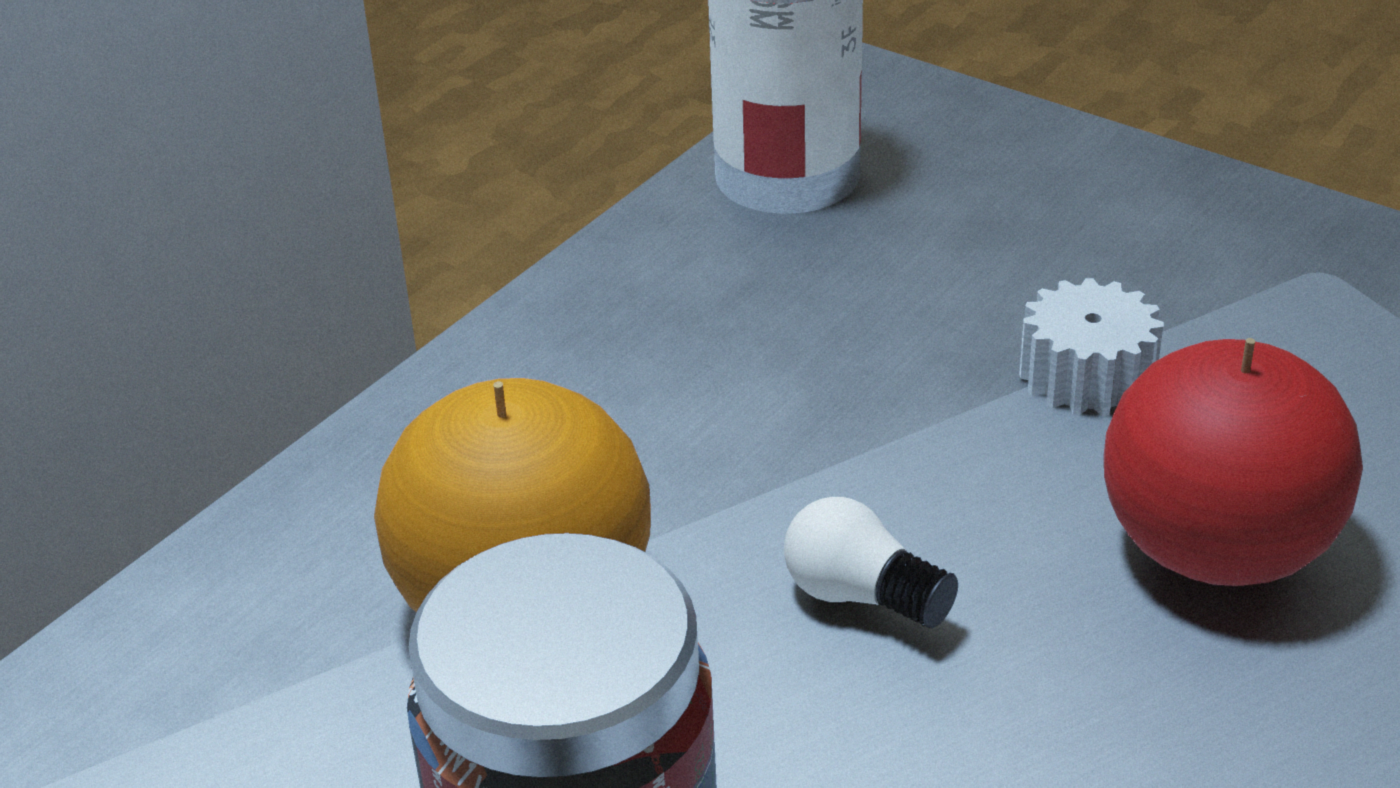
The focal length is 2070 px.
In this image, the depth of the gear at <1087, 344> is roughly 64 centimeters.
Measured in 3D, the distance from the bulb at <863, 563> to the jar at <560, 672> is 16 centimeters.
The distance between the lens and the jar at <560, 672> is 42 centimeters.
